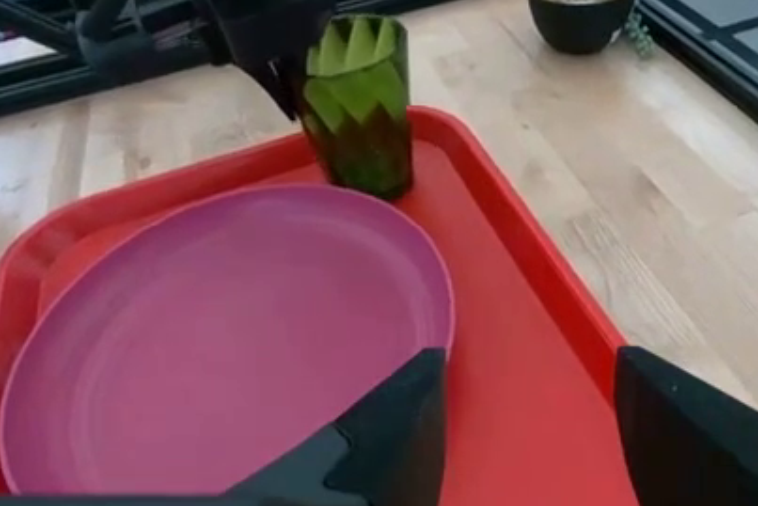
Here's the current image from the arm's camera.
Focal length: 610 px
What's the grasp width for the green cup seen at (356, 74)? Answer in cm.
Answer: About 6.7 cm.
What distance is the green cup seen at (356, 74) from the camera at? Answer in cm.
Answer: About 37.5 cm.
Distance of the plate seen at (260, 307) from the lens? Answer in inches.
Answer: About 15.4 in.
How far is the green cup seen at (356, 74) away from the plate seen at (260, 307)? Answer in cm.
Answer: About 15.9 cm.
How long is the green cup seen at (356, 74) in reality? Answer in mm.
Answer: About 119 mm.
